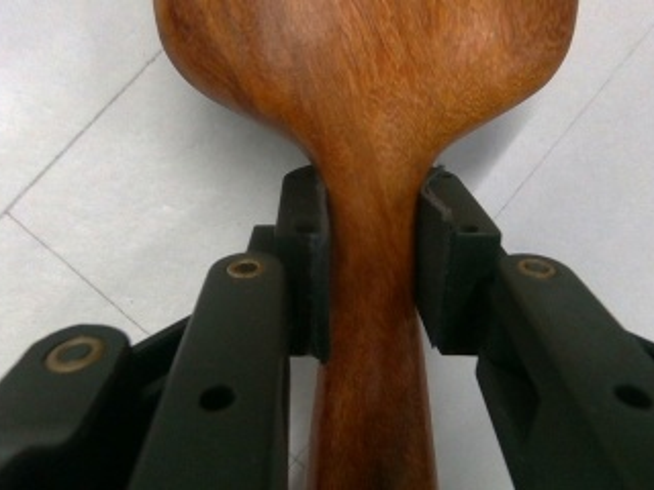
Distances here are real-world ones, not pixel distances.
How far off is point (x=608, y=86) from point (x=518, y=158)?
Going straight from point (x=518, y=158) to point (x=608, y=86) covers 33 mm.
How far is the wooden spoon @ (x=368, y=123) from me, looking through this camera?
From where the picture was taken, the wooden spoon @ (x=368, y=123) is about 86 mm away.
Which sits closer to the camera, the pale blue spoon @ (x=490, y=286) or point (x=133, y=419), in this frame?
I can't answer that: there isn't a pale blue spoon in the photo.
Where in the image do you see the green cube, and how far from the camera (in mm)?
I don't see any green cube in this image.
